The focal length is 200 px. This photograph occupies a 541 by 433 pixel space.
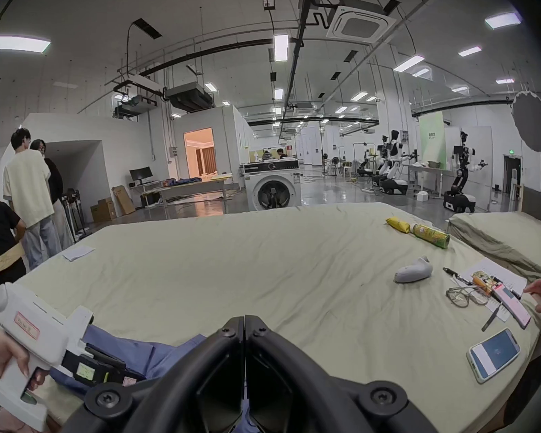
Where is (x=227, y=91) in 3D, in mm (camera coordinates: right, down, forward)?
(-1784, -5679, 7606)

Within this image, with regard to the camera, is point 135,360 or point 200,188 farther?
point 200,188

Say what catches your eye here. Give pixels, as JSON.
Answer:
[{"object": "phone", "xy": [493, 354]}]

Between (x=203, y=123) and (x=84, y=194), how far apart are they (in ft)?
15.555

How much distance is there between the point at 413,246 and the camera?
56.0 cm

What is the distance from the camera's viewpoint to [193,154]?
6857 mm

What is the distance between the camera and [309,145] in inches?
299.92

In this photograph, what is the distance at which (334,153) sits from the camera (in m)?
7.598

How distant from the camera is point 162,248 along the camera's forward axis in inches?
27.29

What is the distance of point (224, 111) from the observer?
20.430 ft

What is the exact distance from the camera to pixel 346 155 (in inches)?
297.71

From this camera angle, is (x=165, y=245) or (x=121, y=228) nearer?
(x=165, y=245)

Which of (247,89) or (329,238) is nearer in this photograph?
(329,238)

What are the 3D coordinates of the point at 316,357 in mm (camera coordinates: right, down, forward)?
(78, 217, 248)

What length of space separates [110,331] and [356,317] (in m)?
0.515

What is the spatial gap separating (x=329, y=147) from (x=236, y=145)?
146.55 inches

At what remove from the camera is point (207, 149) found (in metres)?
6.890

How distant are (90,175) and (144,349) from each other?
6410 mm
